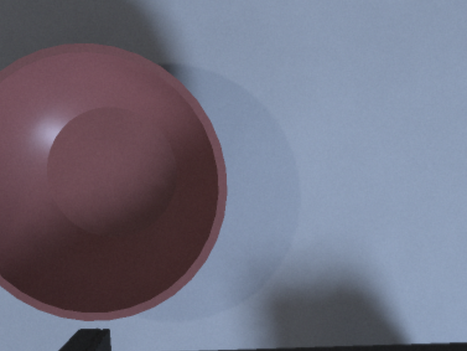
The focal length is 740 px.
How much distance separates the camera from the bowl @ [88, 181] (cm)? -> Approx. 29.1 centimeters.
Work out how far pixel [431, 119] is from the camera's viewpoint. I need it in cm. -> Approx. 27.2 centimeters.
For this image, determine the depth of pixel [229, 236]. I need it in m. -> Approx. 0.290 meters.
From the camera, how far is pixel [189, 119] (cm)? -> Approx. 26.8 centimeters.
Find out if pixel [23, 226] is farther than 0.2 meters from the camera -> Yes.
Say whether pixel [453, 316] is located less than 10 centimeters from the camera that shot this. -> No.
